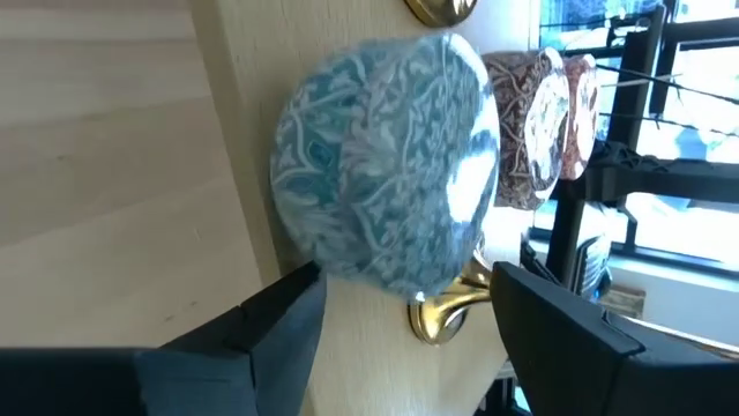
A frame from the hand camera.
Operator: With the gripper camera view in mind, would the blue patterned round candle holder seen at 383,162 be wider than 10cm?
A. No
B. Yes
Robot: A
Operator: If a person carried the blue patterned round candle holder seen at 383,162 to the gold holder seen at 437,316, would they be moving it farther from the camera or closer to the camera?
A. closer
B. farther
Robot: B
